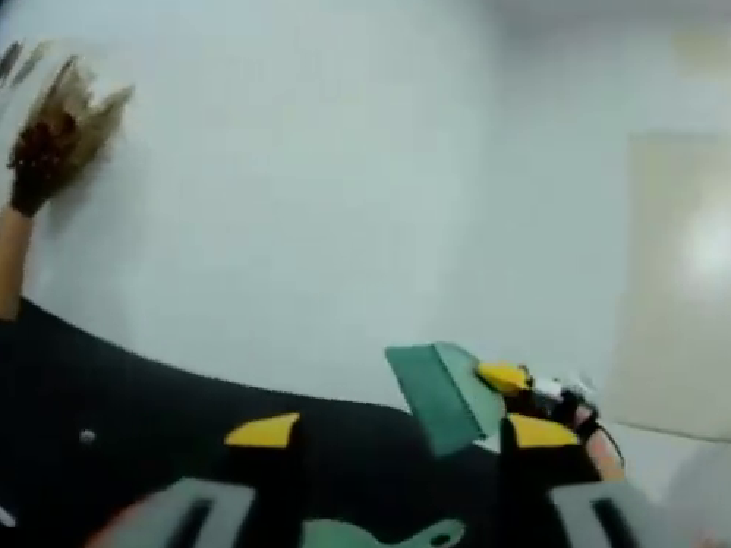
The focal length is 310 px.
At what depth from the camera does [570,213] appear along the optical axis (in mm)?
636

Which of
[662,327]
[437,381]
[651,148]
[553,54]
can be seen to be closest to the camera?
[437,381]

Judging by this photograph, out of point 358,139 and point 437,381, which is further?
point 358,139

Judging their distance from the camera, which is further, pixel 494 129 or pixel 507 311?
pixel 494 129

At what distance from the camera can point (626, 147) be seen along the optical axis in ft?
1.78

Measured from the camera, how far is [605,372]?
0.47 meters

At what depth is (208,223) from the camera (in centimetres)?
48.1

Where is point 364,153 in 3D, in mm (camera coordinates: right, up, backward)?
(-8, 271, -658)

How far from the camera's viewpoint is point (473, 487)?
361 mm

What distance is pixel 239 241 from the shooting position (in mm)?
520

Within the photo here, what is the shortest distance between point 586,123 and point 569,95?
0.494 feet

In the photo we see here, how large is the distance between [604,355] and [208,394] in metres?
0.75

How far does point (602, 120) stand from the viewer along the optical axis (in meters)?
0.61

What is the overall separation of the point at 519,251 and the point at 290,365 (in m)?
0.61

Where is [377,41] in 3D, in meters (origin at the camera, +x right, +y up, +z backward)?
(0.009, 0.598, -0.631)

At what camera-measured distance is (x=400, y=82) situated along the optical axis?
2.273 feet

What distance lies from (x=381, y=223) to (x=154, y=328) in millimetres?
533

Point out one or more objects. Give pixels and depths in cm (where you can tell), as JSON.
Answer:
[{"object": "black tabletop", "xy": [97, 402]}, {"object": "pale panel", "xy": [720, 286]}, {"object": "green broom", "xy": [438, 394], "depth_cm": 26.0}]
